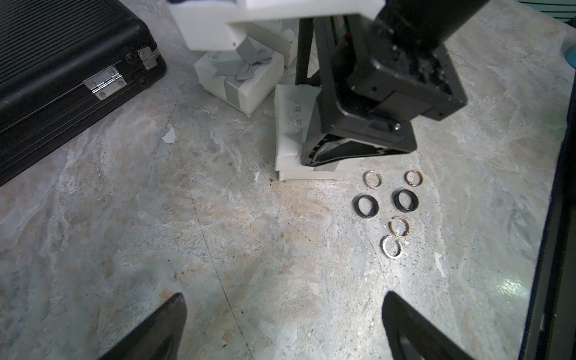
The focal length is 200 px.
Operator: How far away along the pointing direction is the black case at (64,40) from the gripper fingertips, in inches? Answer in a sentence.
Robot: For the fingertips to be even with the black case at (64,40), the arm must advance 6.8in.
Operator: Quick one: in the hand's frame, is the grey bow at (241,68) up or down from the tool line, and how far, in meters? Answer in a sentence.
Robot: The up/down move of the end effector in its own frame that lines it up with the grey bow at (241,68) is 0.094m up.
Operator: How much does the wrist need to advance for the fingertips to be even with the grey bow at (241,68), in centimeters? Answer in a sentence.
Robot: Measured along the approach axis, the fingertips are short of the grey bow at (241,68) by 18.8cm.
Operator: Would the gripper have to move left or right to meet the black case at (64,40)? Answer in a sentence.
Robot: Compared with the jaws, the black case at (64,40) is off to the left.
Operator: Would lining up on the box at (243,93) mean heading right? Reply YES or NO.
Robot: NO
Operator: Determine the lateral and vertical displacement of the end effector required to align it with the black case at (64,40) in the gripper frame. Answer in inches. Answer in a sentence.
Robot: The in-plane displacement from the gripper axis to the black case at (64,40) amounts to 8.4in to the left and 4.6in up.
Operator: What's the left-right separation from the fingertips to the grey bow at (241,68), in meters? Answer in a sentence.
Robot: The sideways correction needed to align the end effector with the grey bow at (241,68) is 0.047m to the left.
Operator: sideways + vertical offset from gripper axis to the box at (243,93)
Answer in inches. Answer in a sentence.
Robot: The alignment correction needed for the box at (243,93) in the gripper frame is 1.7in to the left and 2.8in up.
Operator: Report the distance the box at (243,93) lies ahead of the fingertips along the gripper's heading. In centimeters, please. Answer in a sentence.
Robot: For the fingertips to be even with the box at (243,93), the arm must advance 17.0cm.
